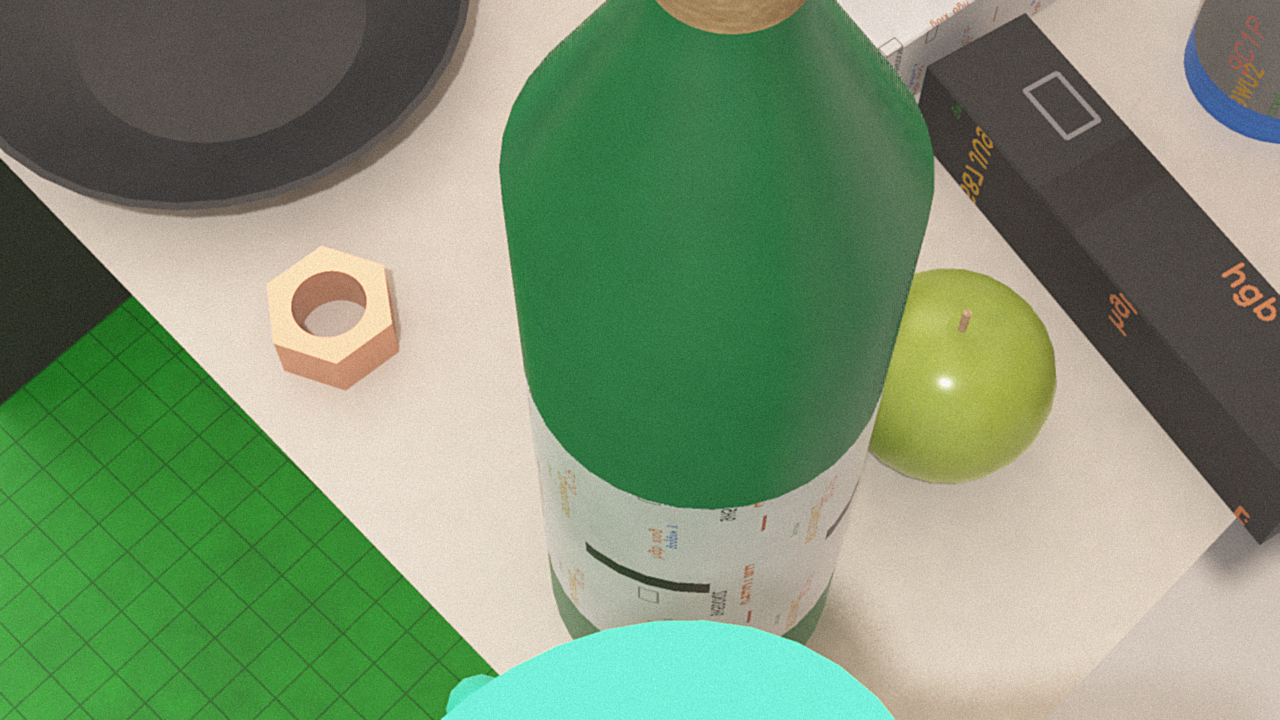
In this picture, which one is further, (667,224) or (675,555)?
(675,555)

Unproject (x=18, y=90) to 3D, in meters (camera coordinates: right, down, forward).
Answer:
(-0.218, -0.095, 0.640)

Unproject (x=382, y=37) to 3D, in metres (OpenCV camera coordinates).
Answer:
(-0.093, -0.117, 0.659)

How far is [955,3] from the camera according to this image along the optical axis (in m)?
0.62

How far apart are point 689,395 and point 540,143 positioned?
5.8 centimetres

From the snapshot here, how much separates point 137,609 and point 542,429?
117.0 cm

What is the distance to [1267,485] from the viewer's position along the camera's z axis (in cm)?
55.6

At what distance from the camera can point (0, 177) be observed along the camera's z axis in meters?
1.41

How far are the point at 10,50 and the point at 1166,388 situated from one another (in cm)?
41.5

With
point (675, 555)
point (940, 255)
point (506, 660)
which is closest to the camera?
point (675, 555)

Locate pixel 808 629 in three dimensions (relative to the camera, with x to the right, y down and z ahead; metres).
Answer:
(0.051, 0.081, 0.549)

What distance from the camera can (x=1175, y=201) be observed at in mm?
590

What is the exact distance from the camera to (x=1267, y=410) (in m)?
0.56

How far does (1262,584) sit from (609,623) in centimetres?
21.3

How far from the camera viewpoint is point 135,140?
2.101ft

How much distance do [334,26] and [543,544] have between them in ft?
0.71

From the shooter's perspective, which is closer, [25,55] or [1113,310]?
[1113,310]

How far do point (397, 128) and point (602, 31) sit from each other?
0.978ft

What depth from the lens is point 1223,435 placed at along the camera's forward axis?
564 millimetres

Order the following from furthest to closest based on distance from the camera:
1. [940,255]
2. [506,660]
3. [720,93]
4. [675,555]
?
[940,255], [506,660], [675,555], [720,93]

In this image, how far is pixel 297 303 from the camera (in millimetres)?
603

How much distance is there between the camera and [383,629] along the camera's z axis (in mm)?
1510

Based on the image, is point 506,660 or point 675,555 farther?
point 506,660
